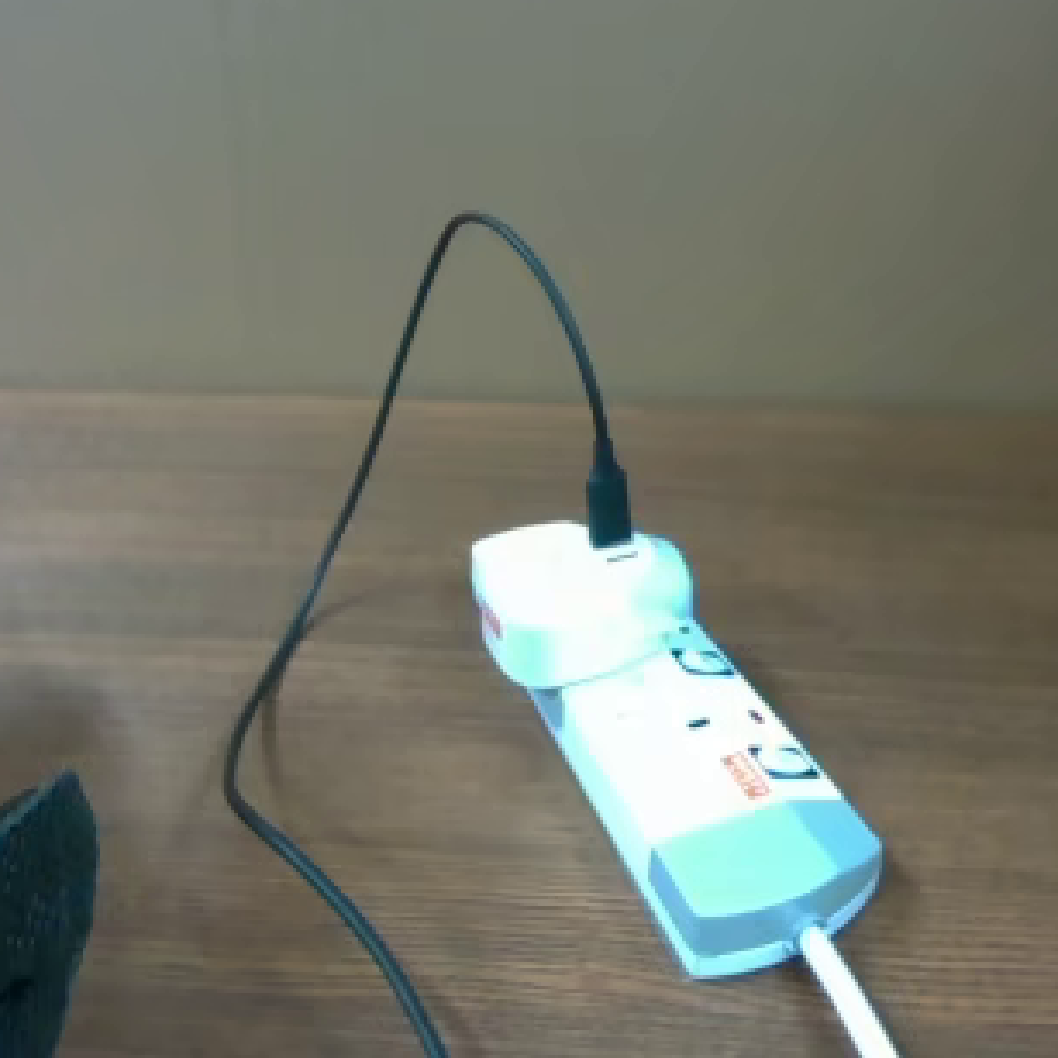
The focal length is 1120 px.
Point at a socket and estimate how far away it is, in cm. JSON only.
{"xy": [680, 749], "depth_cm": 34.4}
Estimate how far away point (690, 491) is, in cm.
55.0
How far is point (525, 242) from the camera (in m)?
0.614
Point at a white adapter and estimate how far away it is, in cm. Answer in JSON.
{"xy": [570, 597], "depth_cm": 36.3}
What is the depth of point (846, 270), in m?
0.617
